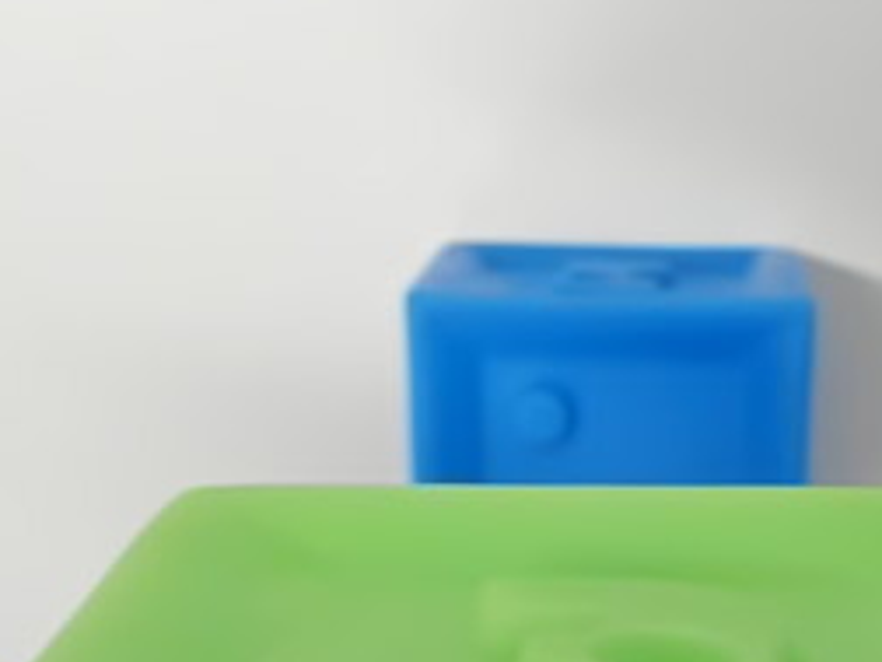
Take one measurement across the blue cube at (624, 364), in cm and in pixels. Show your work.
Physical span ≈ 5.2 cm
Edges: (411, 364), (810, 364)
Span in the image = 810 - 411 = 399 px
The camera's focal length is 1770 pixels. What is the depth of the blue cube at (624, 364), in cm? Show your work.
Distance = focal length · physical span / span in the image = 1770 · 5.2 / 399 = 23.1 cm
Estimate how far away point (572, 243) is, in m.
0.274
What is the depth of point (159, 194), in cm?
27.3
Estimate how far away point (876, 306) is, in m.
0.276
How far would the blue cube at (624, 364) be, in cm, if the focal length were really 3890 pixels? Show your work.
Distance = focal length · physical span / span in the image = 3890 · 5.2 / 399 = 50.7 cm
